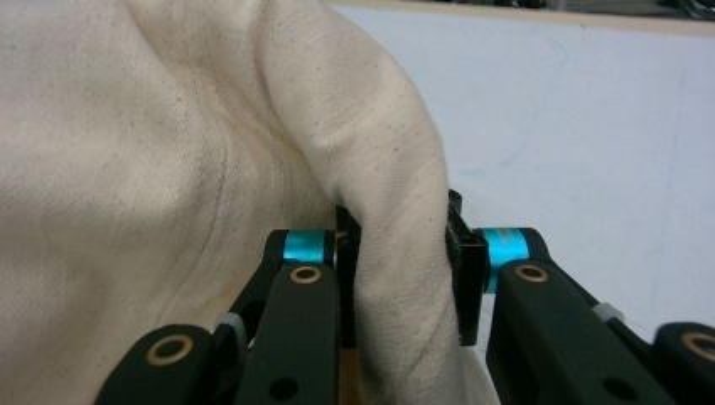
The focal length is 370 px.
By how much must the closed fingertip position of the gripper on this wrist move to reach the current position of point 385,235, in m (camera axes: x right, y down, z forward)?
(-0.003, 0.001, -0.034)

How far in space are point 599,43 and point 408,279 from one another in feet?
1.018

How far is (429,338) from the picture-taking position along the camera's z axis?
0.072 metres

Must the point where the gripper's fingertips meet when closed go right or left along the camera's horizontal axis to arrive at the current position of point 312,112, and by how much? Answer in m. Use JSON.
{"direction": "left", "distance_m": 0.020}

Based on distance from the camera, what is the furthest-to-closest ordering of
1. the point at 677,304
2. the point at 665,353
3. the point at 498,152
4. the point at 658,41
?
1. the point at 658,41
2. the point at 498,152
3. the point at 677,304
4. the point at 665,353

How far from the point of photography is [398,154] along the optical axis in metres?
0.085

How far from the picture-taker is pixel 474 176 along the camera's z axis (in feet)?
0.680

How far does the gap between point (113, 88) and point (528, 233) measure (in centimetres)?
11.9

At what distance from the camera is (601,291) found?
0.500 ft

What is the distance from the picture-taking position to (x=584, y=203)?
0.604ft

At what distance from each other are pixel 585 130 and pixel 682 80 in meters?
0.088

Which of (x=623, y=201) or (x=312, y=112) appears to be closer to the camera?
(x=312, y=112)

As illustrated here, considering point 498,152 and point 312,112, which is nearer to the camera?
point 312,112

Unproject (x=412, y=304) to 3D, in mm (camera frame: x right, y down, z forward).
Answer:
(11, 21, 74)

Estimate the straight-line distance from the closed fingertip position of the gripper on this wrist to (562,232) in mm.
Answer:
109

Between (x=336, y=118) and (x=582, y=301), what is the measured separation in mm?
64

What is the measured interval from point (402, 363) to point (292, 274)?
0.092 feet

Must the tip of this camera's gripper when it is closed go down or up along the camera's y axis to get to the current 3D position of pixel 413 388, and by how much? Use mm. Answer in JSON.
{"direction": "down", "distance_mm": 30}

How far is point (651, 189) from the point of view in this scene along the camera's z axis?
0.604 feet

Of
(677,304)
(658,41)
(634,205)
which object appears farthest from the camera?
(658,41)

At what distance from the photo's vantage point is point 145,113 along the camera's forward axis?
4.09 inches

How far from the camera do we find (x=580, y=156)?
0.677 feet

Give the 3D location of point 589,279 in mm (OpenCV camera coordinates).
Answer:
(100, 33, 157)

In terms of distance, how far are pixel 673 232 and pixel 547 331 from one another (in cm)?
15.8

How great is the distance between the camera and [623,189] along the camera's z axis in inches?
7.34

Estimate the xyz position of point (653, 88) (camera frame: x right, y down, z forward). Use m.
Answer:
(0.194, -0.074, 0.238)

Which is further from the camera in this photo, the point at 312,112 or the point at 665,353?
the point at 312,112
